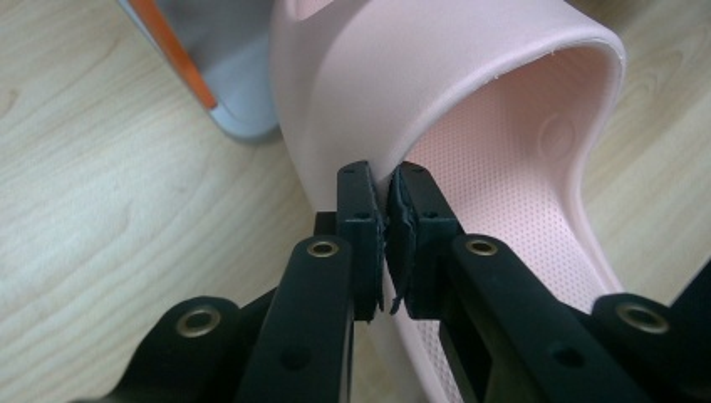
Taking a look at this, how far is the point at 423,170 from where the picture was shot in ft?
0.372

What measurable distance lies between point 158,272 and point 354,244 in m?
0.163

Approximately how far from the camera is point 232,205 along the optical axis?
21.6 cm

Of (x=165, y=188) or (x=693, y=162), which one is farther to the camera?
(x=693, y=162)

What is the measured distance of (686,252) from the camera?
9.87 inches

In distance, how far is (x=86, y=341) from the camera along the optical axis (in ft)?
0.620

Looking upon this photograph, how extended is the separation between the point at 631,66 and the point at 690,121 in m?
0.061

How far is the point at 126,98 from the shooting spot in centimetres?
22.2

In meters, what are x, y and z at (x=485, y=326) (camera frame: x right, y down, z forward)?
(0.022, 0.021, 0.062)

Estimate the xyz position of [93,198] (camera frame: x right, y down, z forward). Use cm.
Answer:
(-15.0, -0.2, 20.6)

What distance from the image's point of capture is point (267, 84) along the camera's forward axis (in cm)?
22.9

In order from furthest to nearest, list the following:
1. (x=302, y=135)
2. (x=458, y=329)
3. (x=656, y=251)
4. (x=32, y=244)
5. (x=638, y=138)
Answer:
(x=638, y=138) → (x=656, y=251) → (x=32, y=244) → (x=302, y=135) → (x=458, y=329)

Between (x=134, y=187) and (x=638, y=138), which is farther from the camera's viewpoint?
(x=638, y=138)

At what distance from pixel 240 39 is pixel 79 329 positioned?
0.192 metres

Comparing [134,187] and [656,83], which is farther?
[656,83]

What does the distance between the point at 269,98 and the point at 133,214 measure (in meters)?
0.104

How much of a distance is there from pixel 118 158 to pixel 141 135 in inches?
0.75

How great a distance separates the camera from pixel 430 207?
88 mm

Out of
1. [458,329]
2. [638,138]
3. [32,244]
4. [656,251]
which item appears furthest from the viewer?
[638,138]

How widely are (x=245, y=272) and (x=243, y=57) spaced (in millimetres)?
135

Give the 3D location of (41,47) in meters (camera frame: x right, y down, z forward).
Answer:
(-0.194, -0.095, 0.223)

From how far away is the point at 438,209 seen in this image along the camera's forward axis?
0.088 m

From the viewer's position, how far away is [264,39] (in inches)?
9.36
